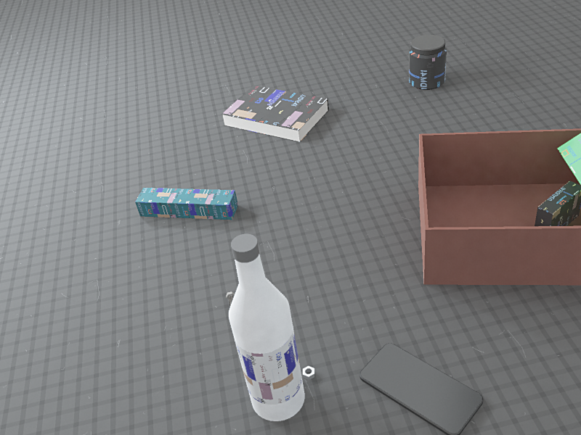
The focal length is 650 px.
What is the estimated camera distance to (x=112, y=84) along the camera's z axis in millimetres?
1722

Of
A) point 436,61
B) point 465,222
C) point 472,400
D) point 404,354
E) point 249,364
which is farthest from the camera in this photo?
point 436,61

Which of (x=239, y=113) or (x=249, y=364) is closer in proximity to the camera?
(x=249, y=364)

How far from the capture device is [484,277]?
1.024m

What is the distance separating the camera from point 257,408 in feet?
2.915

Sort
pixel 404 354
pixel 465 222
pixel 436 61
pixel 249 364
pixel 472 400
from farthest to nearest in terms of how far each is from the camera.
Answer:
pixel 436 61
pixel 465 222
pixel 404 354
pixel 472 400
pixel 249 364

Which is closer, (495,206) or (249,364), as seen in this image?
(249,364)

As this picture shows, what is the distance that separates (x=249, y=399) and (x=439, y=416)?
0.264m

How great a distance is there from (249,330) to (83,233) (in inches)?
23.85

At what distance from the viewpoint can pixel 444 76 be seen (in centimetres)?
150.5

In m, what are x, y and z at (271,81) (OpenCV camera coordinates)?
(-0.049, -0.344, 1.633)

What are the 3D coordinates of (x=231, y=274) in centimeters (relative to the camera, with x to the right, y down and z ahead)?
(-10.3, 9.9, 112.0)

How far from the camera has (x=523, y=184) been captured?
120.8 cm

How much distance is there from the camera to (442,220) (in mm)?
1158

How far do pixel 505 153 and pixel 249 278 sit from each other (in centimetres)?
63.9

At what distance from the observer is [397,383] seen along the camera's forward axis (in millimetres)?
904

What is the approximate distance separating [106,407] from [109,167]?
0.628 metres

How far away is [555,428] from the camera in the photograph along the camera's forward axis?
83.4 centimetres

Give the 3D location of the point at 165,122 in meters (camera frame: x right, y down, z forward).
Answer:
(-0.296, -0.226, 1.537)

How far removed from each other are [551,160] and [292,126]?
532 mm

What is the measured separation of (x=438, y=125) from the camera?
139.5 centimetres

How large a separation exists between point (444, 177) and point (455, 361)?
407 mm
